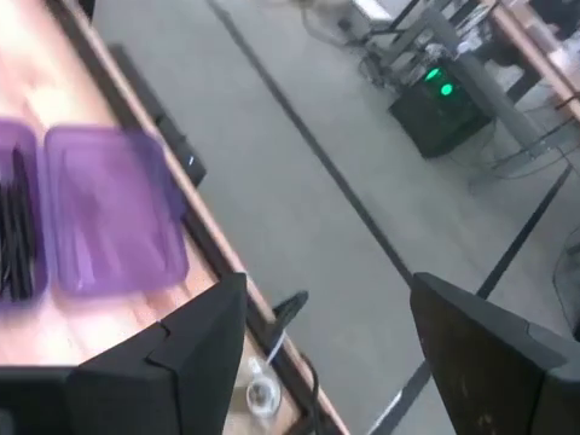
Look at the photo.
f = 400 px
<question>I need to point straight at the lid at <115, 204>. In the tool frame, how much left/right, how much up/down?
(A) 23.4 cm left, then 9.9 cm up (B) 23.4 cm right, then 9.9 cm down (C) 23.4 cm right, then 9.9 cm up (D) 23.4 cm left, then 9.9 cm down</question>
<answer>(D)</answer>
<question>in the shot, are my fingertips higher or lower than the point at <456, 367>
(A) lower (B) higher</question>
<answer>(B)</answer>
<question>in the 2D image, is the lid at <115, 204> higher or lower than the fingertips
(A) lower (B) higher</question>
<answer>(B)</answer>
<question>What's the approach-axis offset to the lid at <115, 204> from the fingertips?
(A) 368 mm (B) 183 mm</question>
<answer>(A)</answer>
